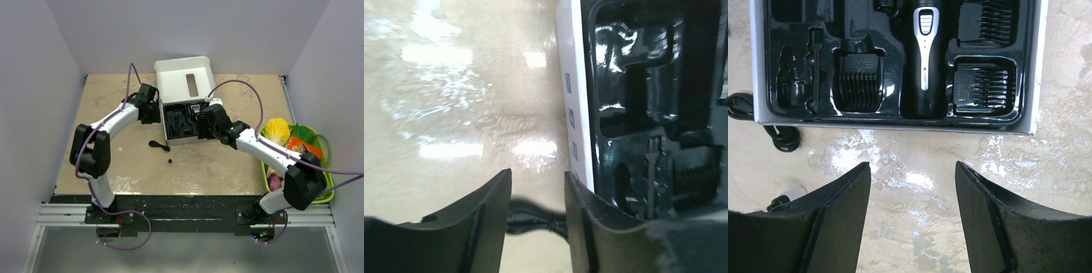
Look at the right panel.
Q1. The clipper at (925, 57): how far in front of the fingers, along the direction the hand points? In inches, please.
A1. 4.5 in

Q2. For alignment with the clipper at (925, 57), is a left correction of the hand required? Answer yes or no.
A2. no

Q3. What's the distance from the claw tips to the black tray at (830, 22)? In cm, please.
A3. 17.1 cm

